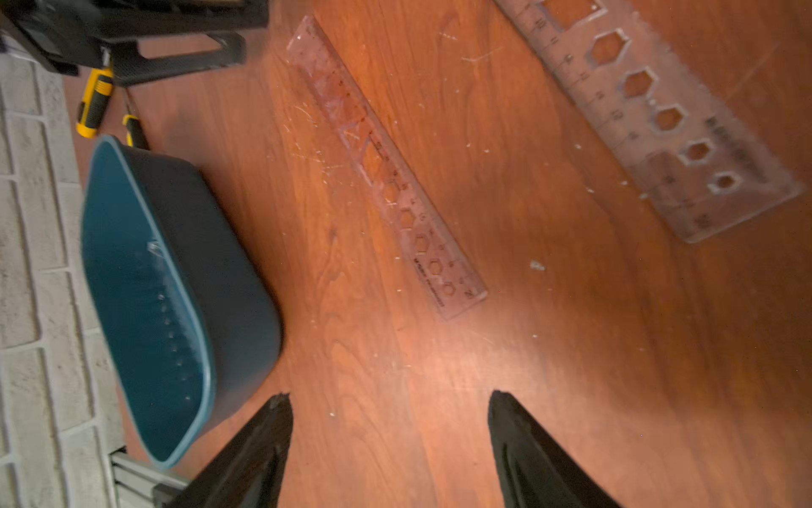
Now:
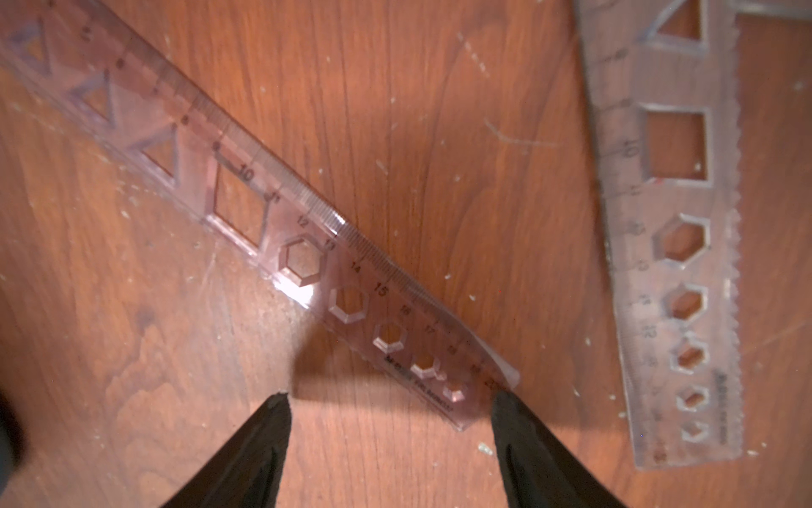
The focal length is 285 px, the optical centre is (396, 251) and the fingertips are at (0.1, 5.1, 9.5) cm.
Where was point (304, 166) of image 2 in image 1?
[388, 124]
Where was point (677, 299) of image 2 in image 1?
[626, 83]
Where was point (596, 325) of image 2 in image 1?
[578, 131]
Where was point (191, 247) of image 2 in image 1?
[349, 186]
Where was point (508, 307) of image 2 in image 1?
[511, 147]
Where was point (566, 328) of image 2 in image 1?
[556, 143]
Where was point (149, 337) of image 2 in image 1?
[334, 245]
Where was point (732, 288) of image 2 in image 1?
[672, 56]
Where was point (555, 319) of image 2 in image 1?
[545, 141]
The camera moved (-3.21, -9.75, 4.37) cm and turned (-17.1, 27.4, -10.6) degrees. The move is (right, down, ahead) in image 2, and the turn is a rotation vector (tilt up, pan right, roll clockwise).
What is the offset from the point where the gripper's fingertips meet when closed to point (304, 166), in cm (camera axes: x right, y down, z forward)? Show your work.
Same point in image 1: (388, 124)
Lens distortion: small
Corrected for the turn = (388, 124) rotated by (17.1, -27.4, 10.6) degrees = (263, -42)
Shift in y = -42 - 166 = -208 px
Pixels from centre = -42 - 251 = -293 px
Depth = (focal length * move down - pixels from centre * move ahead) / shift = (285 * (-9.75) - (-293) * 4.37) / (-208) = (-2778.75 - (-1280.41)) / (-208) = -1498.34 / (-208) = 7.2 cm
Right of the camera ~ -2.3 cm
Down from the camera ~ -2.0 cm
From the fingertips = (right, down, depth) - fingertips = (-2.3, -2.0, 7.2) - (0.1, 5.1, 9.5) = (-2.4, -7.1, -2.3) cm
Would closing now pinch that exact spot? no
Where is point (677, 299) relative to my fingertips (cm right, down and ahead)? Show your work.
Same point in image 1: (626, 83)
Lens distortion: small
Corrected for the turn = (626, 83) rotated by (17.1, -27.4, 10.6) degrees = (507, 44)
Shift in y = 44 - 299 = -255 px
Pixels from centre = 44 - 251 = -207 px
Depth = (focal length * move down - pixels from centre * move ahead) / shift = (285 * (-9.75) - (-207) * 4.37) / (-255) = (-2778.75 - (-904.59)) / (-255) = -1874.16 / (-255) = 7.3 cm
Right of the camera = (x - centre x) * depth / focal length = (677 - 396) * 7.3 / 285 = 7.2 cm
Down from the camera = (y - centre y) * depth / focal length = (299 - 251) * 7.3 / 285 = 1.2 cm
From the fingertips = (right, down, depth) - fingertips = (7.2, 1.2, 7.3) - (0.1, 5.1, 9.5) = (7.1, -3.9, -2.2) cm
Would closing now pinch that exact spot? no
